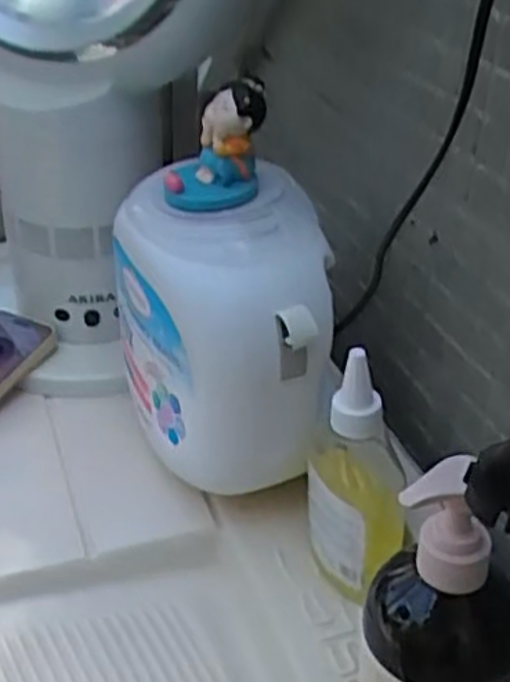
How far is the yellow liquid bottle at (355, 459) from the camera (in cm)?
53.5
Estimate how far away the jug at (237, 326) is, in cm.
60.3
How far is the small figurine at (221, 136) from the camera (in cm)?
56.1
